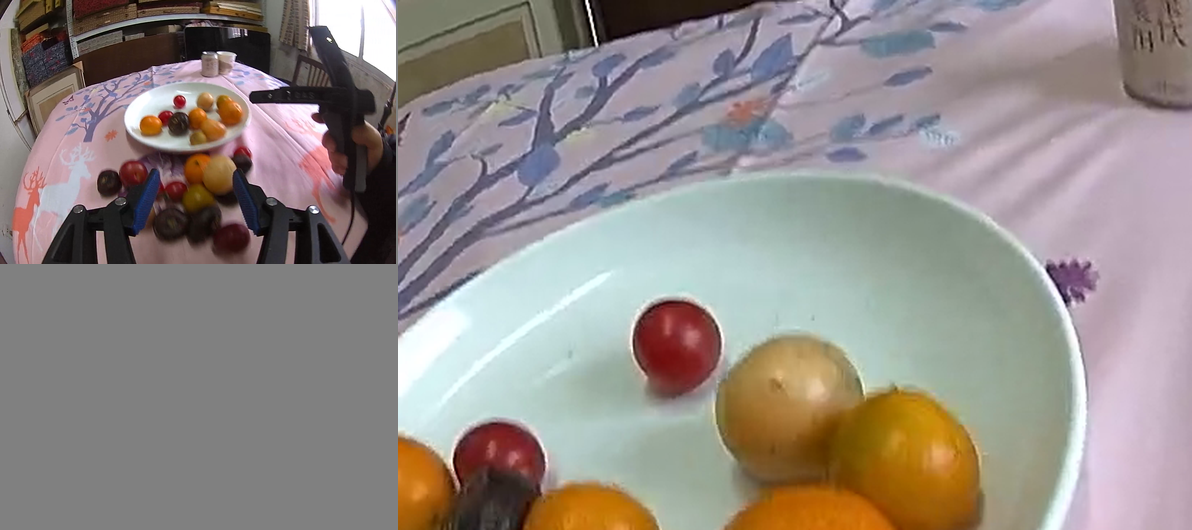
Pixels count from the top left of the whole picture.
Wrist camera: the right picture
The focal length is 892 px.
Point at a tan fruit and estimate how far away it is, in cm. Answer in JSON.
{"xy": [786, 405], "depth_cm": 23.6}
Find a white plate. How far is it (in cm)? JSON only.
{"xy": [962, 251], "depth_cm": 27.7}
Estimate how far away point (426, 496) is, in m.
0.261
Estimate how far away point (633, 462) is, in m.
0.281
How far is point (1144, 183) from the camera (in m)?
0.329
